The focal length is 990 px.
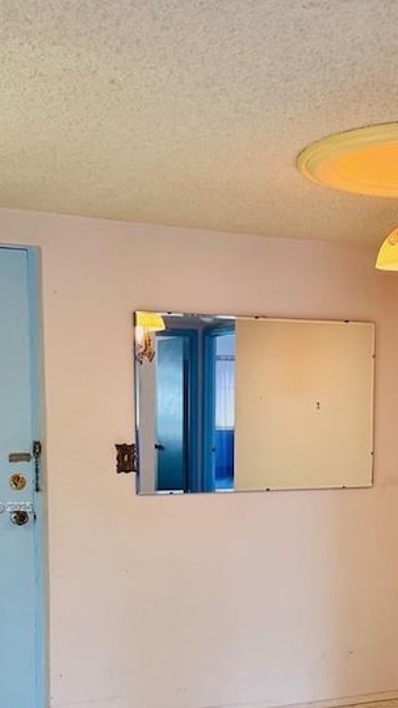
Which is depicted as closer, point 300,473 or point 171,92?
point 171,92

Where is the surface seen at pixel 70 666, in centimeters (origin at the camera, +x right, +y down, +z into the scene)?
(-57, 135, 421)

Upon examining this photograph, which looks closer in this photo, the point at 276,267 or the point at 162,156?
the point at 162,156

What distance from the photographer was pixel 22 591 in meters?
4.21

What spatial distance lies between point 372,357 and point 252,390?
0.70m

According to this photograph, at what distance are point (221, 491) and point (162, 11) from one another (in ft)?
8.86

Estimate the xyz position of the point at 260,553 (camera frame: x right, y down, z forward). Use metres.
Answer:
(0.29, 0.95, 4.63)

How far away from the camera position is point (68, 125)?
3.11 m

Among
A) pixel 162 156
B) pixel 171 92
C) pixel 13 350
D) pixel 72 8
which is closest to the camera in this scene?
pixel 72 8

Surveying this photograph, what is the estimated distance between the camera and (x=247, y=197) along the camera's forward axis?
12.9ft

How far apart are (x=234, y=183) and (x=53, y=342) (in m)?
1.10

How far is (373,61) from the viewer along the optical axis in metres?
2.51

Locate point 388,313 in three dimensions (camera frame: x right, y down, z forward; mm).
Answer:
(954, -203, 5016)

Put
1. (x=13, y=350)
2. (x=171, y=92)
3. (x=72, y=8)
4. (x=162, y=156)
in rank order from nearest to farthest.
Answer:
(x=72, y=8) < (x=171, y=92) < (x=162, y=156) < (x=13, y=350)

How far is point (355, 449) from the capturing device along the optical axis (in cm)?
488

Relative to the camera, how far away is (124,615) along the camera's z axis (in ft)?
14.2

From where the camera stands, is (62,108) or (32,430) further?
(32,430)

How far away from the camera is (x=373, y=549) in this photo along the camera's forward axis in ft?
16.1

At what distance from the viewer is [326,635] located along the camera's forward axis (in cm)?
475

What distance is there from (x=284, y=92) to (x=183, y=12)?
548 mm

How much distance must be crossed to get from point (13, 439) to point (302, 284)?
5.11ft

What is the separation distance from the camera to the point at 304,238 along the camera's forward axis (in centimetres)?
477

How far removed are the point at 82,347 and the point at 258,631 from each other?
1565 millimetres
